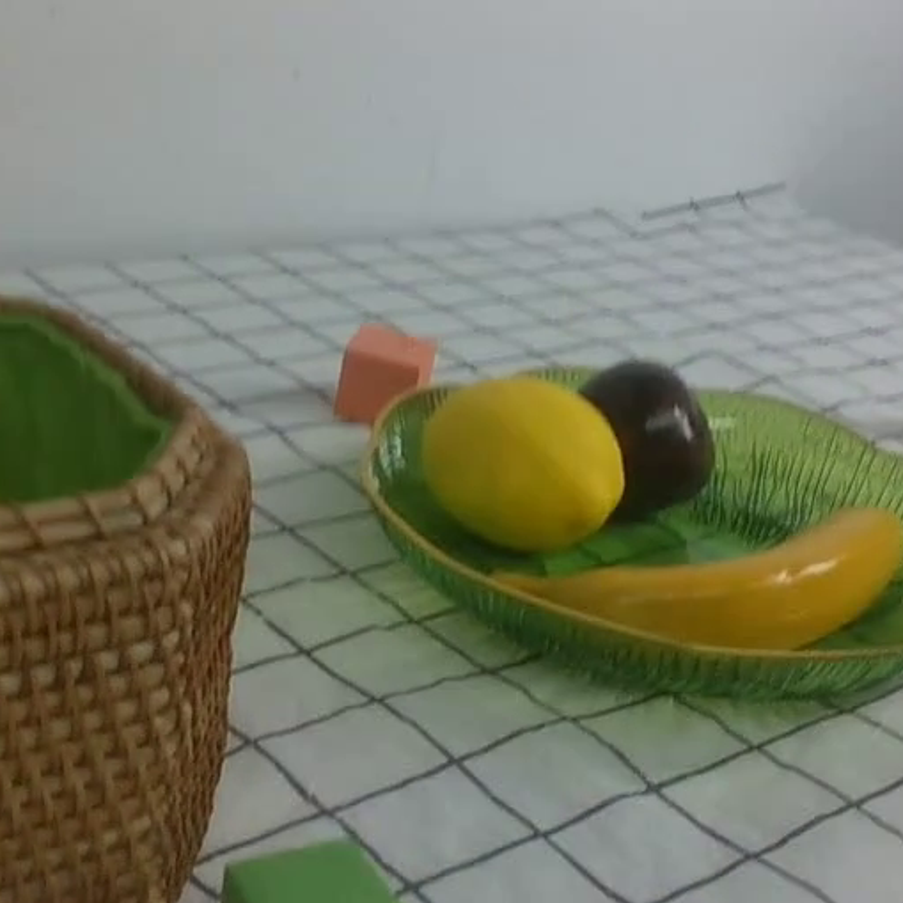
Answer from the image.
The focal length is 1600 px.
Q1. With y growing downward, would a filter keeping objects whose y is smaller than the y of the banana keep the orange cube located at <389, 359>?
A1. yes

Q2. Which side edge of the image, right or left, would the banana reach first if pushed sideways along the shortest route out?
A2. right

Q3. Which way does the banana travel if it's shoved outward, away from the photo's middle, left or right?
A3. right

